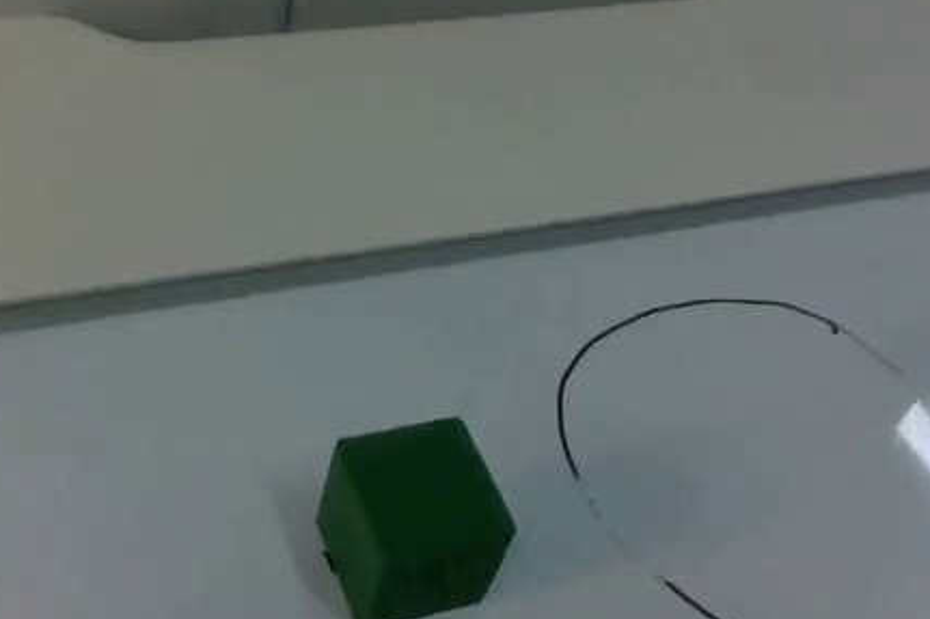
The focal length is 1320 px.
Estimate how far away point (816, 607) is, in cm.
50.6
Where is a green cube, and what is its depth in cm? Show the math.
Pixel: (413, 523)
Edges: (392, 431), (437, 611)
Size in pixels = √((437 − 392)² + (611 − 431)²) = 186 px
True size ≈ 6.7 cm
Distance = focal length × true size / size in pixels = 1320 × 6.7 / 186 = 47.5 cm
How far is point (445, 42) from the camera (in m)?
0.720
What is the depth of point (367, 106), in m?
0.672
